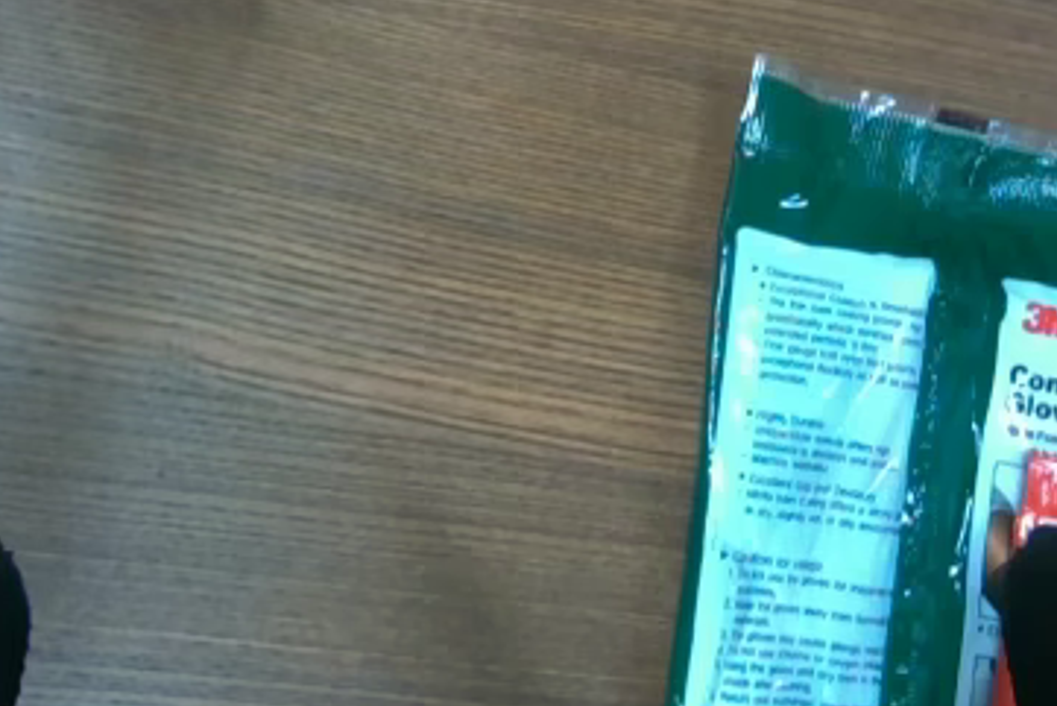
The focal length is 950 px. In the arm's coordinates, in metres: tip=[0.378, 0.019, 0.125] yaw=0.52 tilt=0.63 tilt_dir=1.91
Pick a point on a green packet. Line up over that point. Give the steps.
Green packet: pixel (958, 303)
Going straight down, the gripper lands at: (443, 481)
Error right in the image ~ 0.128 m
Error up in the image ~ 0.045 m
Image right, in the arm's axes = (cos(yaw), sin(yaw)) = (cos(0.52), sin(0.52)) = (0.868, 0.497)
Image up, in the arm's axes = (-sin(yaw), cos(yaw)) = (-0.497, 0.868)
Move = error right * image right + error up * image up = 0.128 * (0.868, 0.497) + 0.045 * (-0.497, 0.868) = (0.089, 0.103) m
Goal = tip + move = (0.378, 0.019) + (0.089, 0.103) = (0.467, 0.122) m
Length of the move = sqrt(0.089**2 + 0.103**2) = 0.136 m
Lined up already (within 0.02 m)? 0.136 >= 0.02, so no
